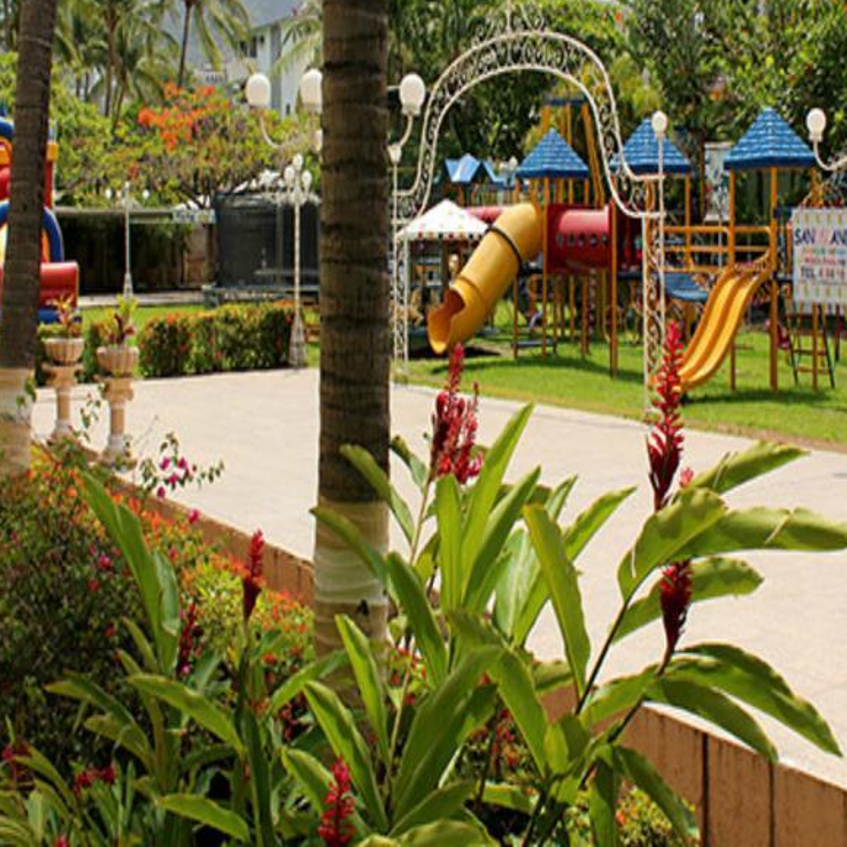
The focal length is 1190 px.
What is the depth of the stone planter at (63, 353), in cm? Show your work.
Edge pixels: (43, 345), (84, 345)
Physical size ≈ 31.7 cm
Size in the image = 84 − 43 = 41 px
Depth = focal length × physical size ÷ size in the image = 1190 × 31.7 ÷ 41 = 920.1 cm
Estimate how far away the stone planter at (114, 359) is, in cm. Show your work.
Edge pixels: (96, 360), (137, 360)
Physical size ≈ 29.9 cm
Size in the image = 137 − 96 = 41 px
Depth = focal length × physical size ÷ size in the image = 1190 × 29.9 ÷ 41 = 867.8 cm
